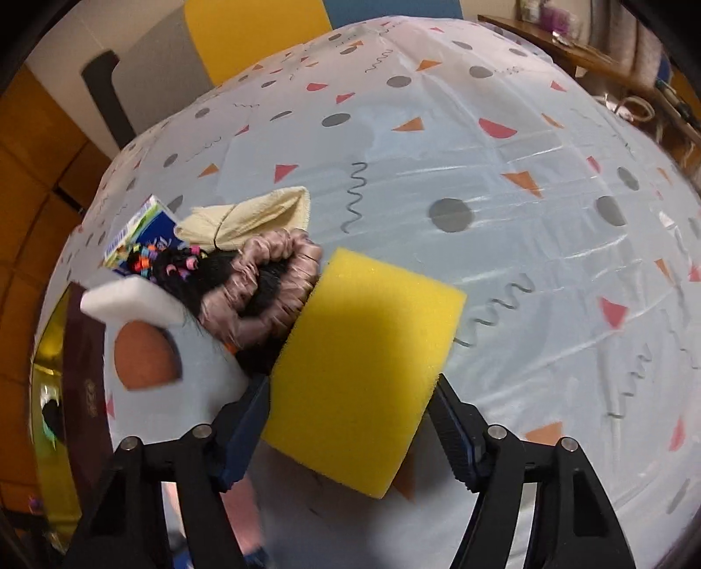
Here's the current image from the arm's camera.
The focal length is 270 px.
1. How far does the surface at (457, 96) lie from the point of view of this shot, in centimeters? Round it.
It's about 20 cm away.
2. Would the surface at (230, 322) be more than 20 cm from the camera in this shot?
no
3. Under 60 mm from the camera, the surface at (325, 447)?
no
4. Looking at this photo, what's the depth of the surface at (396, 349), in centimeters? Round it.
About 11 cm from the camera.
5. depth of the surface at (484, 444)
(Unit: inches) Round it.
That's 3 in.
